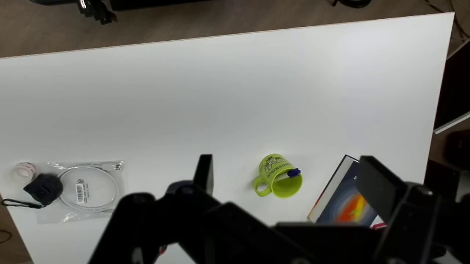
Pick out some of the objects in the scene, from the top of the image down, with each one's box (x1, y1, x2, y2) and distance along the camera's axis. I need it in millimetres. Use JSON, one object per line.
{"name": "green mug", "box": [253, 154, 302, 198], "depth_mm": 698}
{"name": "book", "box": [307, 155, 377, 227], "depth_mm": 832}
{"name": "white tape roll", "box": [11, 162, 36, 184], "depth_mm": 589}
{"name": "blue marker", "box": [287, 168, 301, 178], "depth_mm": 665}

